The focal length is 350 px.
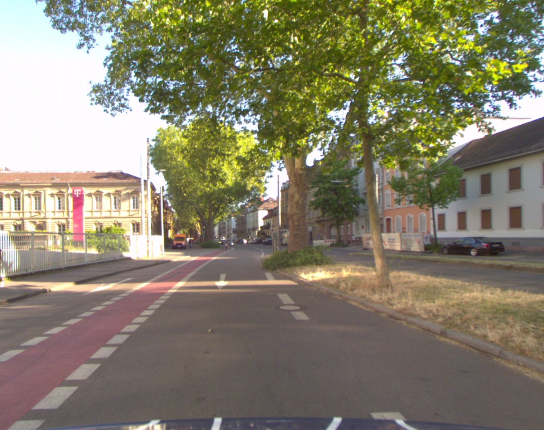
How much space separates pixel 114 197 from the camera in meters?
50.8

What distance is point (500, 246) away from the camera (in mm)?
28480

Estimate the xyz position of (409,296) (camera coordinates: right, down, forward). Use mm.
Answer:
(2990, 1847, 8386)

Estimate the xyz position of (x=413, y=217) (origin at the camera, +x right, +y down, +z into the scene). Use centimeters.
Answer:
(1652, 48, 4603)

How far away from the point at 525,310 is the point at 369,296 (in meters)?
2.83

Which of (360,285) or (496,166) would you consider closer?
(360,285)

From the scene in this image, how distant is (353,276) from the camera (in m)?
12.0

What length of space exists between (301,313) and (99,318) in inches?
176

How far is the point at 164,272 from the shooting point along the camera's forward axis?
702 inches

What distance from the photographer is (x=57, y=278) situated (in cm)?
1427

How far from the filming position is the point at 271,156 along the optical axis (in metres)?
11.4

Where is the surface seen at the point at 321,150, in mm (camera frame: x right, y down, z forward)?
(1240, -1747, 10189)

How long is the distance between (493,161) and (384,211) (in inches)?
722

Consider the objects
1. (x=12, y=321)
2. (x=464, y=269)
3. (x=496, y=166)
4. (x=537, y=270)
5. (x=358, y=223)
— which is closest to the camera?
(x=12, y=321)

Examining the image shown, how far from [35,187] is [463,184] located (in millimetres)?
54323

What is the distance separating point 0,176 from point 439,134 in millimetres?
61686

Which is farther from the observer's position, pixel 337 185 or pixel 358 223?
pixel 358 223

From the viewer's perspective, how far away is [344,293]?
949 cm

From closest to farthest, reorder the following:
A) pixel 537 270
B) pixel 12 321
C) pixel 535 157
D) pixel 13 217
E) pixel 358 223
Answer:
pixel 12 321
pixel 537 270
pixel 535 157
pixel 13 217
pixel 358 223

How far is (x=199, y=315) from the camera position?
24.3 ft

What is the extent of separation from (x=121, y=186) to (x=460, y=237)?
143 feet

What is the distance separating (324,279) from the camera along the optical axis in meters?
11.9

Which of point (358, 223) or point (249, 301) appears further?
point (358, 223)
